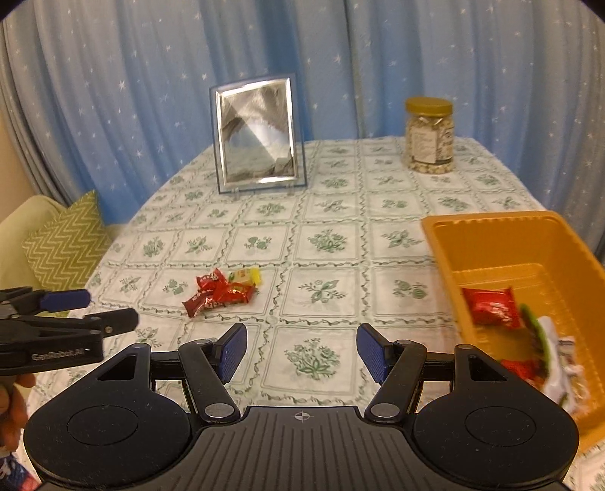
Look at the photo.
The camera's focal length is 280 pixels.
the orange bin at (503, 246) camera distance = 11.0 inches
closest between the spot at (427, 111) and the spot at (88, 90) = the spot at (427, 111)
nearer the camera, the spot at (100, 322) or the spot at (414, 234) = the spot at (100, 322)
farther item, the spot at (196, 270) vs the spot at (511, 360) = the spot at (196, 270)
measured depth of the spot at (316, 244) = 15.0 inches
